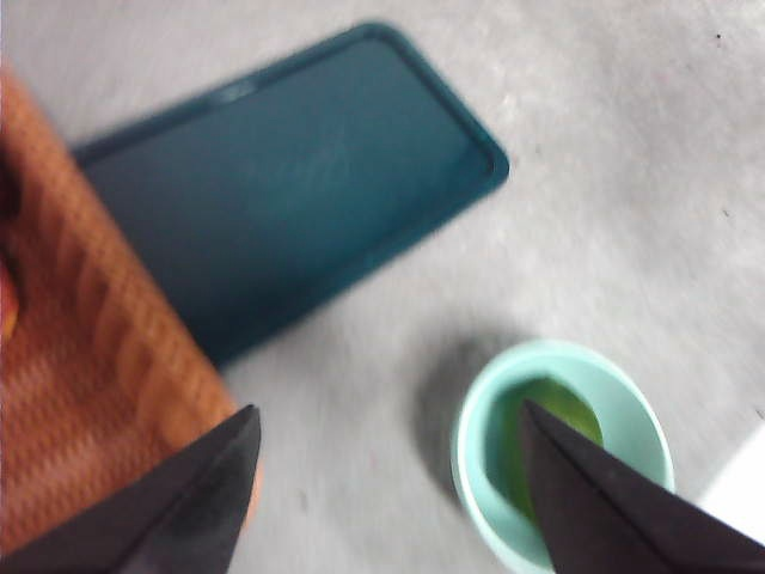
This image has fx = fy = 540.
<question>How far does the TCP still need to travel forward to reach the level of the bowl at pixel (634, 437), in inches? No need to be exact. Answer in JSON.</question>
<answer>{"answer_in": 6}</answer>
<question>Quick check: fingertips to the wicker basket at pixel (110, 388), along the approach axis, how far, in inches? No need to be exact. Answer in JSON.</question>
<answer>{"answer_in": 5}</answer>
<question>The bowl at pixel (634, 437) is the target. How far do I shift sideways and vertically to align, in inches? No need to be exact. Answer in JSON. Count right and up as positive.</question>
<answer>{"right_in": 5, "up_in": -5}</answer>
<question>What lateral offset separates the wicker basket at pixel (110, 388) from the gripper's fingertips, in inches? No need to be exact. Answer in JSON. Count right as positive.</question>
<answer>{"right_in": -6}</answer>
